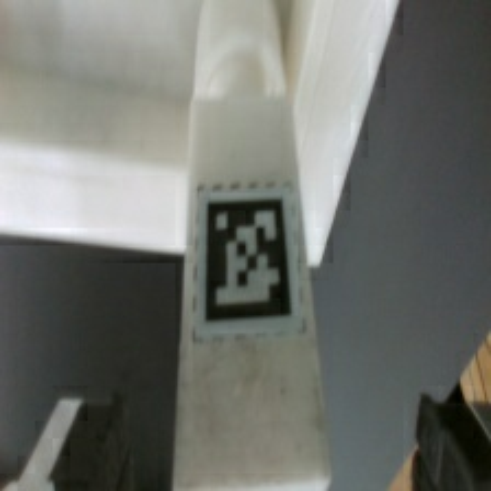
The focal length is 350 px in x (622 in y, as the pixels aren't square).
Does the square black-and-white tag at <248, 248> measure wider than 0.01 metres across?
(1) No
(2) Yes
2

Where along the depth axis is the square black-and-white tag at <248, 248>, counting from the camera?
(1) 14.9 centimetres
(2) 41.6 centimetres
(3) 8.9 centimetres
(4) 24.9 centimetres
3

